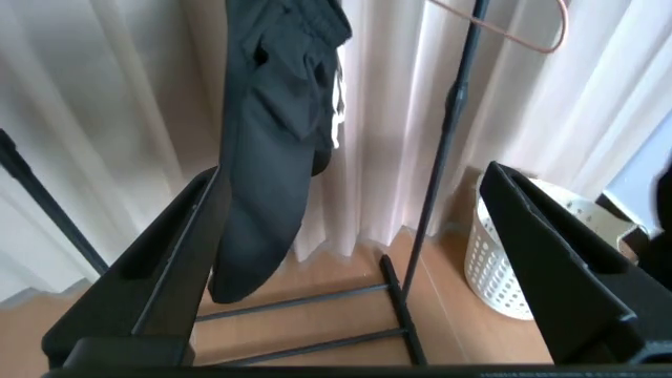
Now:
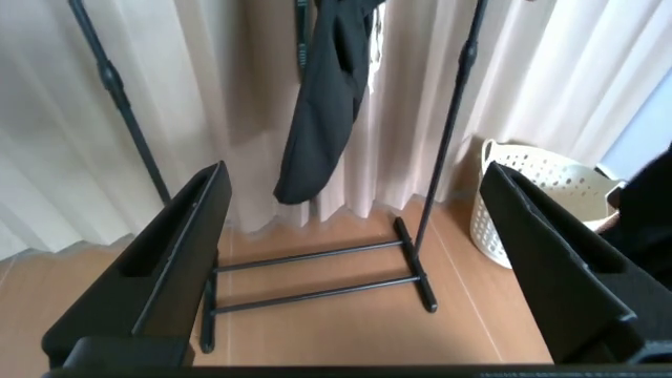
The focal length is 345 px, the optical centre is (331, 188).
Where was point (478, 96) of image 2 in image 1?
[471, 127]
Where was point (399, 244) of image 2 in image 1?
[385, 288]
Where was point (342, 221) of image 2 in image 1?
[323, 260]
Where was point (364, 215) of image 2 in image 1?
[347, 253]
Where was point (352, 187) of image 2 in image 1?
[333, 220]
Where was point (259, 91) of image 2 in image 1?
[218, 129]
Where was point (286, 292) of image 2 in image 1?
[257, 349]
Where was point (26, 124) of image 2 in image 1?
out of view
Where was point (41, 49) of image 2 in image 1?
out of view
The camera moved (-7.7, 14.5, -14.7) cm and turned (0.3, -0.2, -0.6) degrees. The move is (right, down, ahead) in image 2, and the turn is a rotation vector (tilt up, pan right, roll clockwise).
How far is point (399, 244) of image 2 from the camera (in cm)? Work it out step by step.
Match in image 1: (385, 288)
Lens distortion: small
Without the rotation = (385, 288) rotated by (-0.3, 0.2, 0.6) degrees = (385, 291)
Parallax in y = 291 - 244 = 47 px
Pixels from centre = 291 - 188 = 103 px
Depth = (focal length * move down - pixels from centre * move ahead) / parallax = (345 * 14.5 - 103 * (-14.7)) / 47 = (5002.5 - (-1514.1)) / 47 = 6516.6 / 47 = 138.7 cm
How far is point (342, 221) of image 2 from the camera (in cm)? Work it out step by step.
Match in image 1: (323, 260)
Lens distortion: small
Without the rotation = (323, 260) rotated by (-0.3, 0.2, 0.6) degrees = (323, 262)
Parallax in y = 262 - 221 = 41 px
Pixels from centre = 262 - 188 = 74 px
Depth = (focal length * move down - pixels from centre * move ahead) / parallax = (345 * 14.5 - 74 * (-14.7)) / 41 = (5002.5 - (-1087.8)) / 41 = 6090.3 / 41 = 148.5 cm
